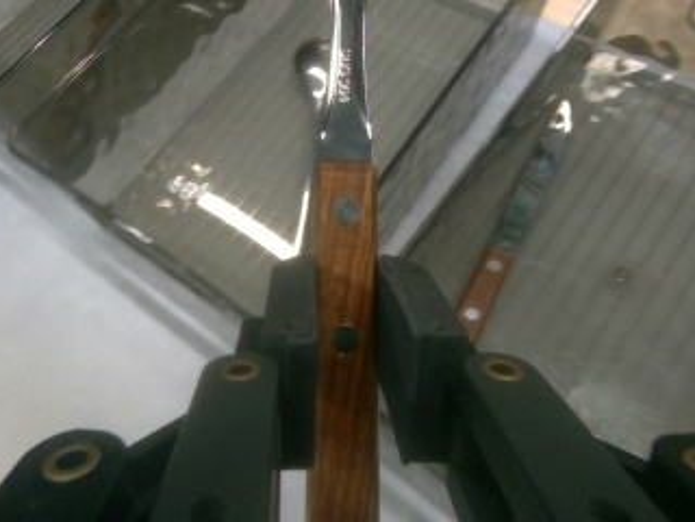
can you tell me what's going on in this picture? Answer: a dark gripper is holding a utensil by its wooden handle above clear trays with more cutlery in them.
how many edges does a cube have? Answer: twelve
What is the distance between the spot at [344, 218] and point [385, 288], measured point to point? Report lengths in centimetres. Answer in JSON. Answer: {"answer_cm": 1.4}
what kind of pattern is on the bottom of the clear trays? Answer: parallel ridges or stripes
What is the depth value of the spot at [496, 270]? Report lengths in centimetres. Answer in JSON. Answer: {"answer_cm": 23.9}
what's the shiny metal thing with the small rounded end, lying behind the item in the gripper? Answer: a spoon
